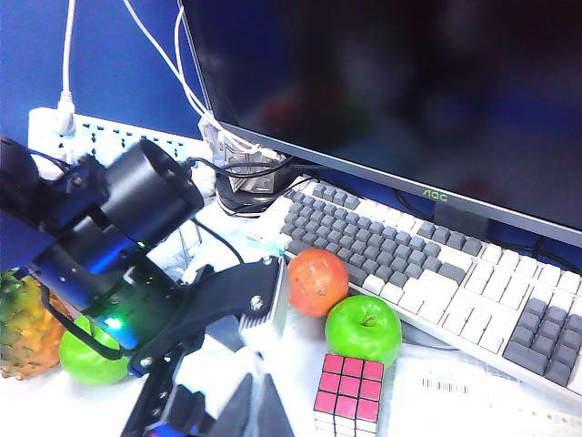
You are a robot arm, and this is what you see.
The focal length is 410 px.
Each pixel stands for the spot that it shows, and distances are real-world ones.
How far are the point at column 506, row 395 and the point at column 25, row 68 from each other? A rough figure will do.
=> 703 millimeters.
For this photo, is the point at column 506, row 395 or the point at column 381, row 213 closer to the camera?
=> The point at column 506, row 395.
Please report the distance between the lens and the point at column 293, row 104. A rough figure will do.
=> 439 millimeters.
